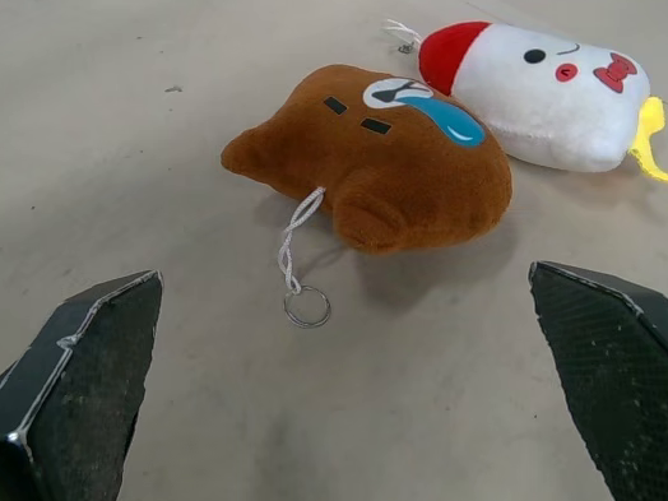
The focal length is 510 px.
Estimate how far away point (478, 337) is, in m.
0.175
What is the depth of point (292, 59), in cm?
27.8
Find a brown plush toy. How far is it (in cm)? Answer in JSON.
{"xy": [412, 172], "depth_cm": 17.0}
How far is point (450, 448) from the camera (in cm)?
15.2
